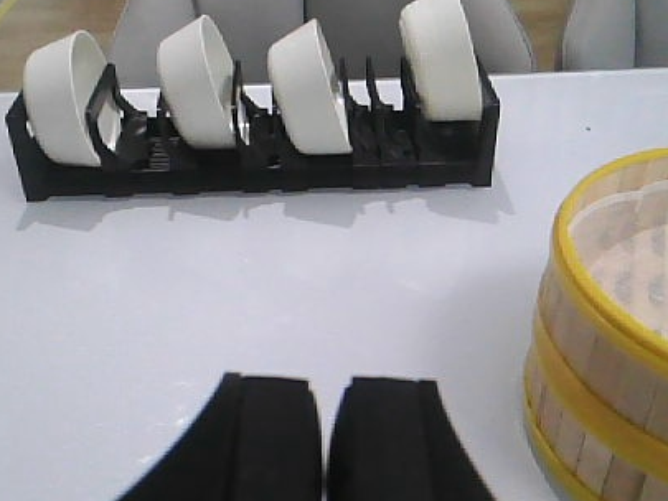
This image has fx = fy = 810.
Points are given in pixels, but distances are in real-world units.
> Say how far pixel (169, 167) is from pixel (622, 475). Reply in plain English.
Measured in 3D, the distance from pixel (169, 167) to pixel (622, 475) is 443 mm.
> From this vantage point, how far off is pixel (249, 350)? Reply in plain English.
From the viewpoint of this photo, pixel (249, 350) is 543 mm away.
> Which is at less depth: pixel (622, 475) or pixel (515, 343)? Reply in plain English.
Between pixel (622, 475) and pixel (515, 343), the one more in the foreground is pixel (622, 475).
